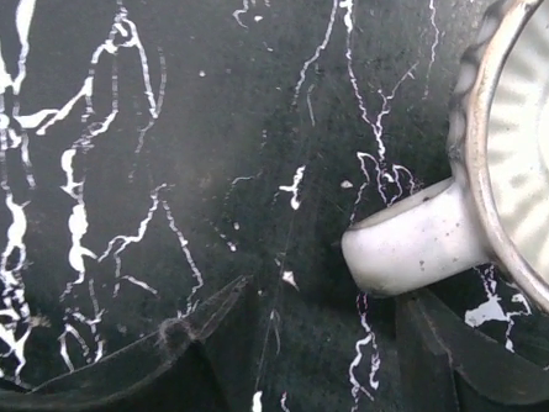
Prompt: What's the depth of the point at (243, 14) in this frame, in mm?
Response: 195 mm

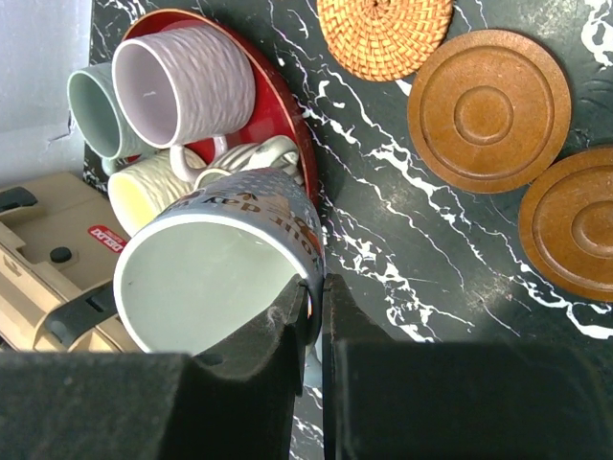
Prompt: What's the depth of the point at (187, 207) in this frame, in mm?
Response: 137 mm

